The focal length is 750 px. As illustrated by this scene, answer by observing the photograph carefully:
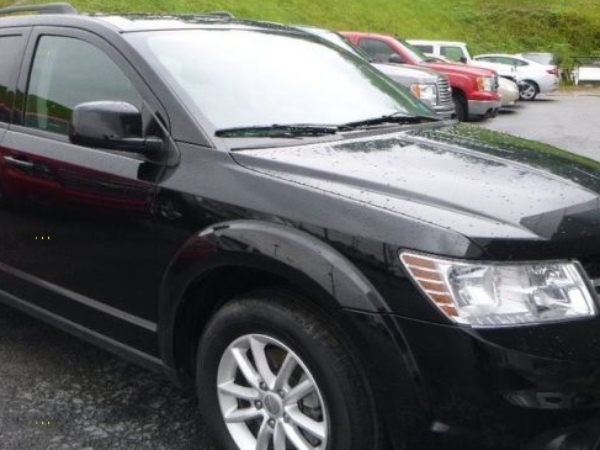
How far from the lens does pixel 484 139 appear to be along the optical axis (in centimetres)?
338

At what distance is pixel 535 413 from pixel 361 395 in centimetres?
51

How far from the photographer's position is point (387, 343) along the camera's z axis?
2289 mm

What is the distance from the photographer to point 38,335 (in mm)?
4232

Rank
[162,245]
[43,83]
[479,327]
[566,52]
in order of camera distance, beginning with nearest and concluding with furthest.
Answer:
[479,327] < [162,245] < [43,83] < [566,52]

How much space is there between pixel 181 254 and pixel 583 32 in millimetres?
34906

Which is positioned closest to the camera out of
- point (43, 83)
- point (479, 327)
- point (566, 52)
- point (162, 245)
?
point (479, 327)

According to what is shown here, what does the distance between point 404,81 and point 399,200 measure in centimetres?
1019

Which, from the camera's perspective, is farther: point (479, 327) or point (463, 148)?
point (463, 148)

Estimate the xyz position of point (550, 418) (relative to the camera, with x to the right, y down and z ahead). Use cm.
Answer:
(72, 55, 222)

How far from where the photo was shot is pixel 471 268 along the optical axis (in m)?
2.25

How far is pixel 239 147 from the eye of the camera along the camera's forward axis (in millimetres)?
2863

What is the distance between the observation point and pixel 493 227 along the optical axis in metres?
2.31

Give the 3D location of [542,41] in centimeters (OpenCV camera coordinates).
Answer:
(1093, -827, 3367)

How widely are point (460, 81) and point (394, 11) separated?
21575 millimetres

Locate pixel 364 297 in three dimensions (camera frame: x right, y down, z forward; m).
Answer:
(0.19, 0.22, 2.32)

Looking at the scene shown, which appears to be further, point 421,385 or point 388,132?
point 388,132

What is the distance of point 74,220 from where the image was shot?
3.24 m

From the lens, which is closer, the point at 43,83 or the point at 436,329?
the point at 436,329

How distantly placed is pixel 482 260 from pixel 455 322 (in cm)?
20

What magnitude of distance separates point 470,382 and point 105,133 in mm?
1587

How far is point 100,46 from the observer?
329cm

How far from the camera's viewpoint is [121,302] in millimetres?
3131
